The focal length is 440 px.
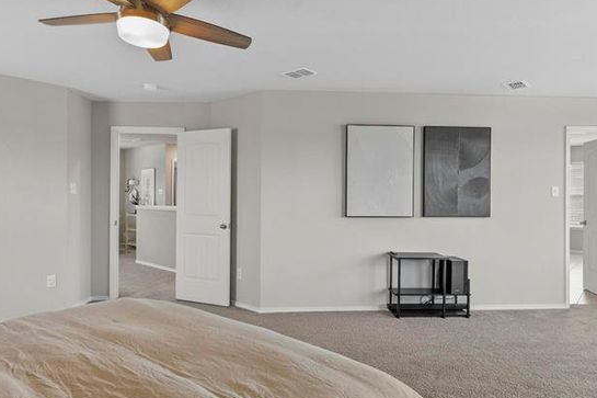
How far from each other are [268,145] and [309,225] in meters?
0.99

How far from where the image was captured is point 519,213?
4981 millimetres

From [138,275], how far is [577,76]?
6.28 meters

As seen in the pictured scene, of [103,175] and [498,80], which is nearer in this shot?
[498,80]

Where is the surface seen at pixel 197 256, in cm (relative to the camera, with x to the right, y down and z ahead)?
(-119, 67, 512)

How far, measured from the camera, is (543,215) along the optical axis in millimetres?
4995

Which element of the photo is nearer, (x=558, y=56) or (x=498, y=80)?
(x=558, y=56)

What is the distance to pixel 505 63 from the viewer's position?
371 cm

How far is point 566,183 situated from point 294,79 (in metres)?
3.30

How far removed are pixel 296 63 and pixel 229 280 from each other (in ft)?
8.34

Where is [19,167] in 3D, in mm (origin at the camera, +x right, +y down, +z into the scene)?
(-2712, -308, 4198)

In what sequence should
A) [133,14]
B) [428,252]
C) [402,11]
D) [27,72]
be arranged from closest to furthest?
[133,14], [402,11], [27,72], [428,252]

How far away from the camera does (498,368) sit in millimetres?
3183

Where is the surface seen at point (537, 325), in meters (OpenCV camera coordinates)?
(2.36, 1.25, 4.33)

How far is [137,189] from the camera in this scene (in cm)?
897

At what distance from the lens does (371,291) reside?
4.84m

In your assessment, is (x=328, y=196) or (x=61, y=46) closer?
(x=61, y=46)

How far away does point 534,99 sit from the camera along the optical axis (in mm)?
4973

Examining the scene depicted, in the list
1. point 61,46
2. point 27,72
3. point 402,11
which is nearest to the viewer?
point 402,11

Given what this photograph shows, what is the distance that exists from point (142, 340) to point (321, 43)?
8.16ft

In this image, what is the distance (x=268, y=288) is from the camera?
475cm

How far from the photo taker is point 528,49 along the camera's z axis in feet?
11.1

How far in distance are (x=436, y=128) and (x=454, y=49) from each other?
1560 mm
